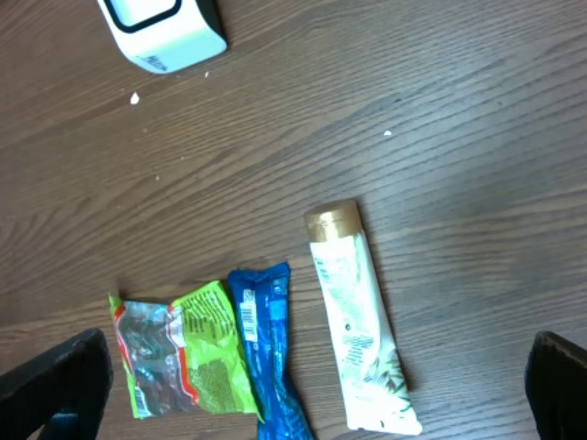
> Spin the picture a full turn in its own plane. Which side of the packet seen at <179, 345> is the white tube on then, right or left?
right
> Nudging the packet seen at <179, 345> so it sits further from the image's vertical centre line means moving it which way, left or right?
left
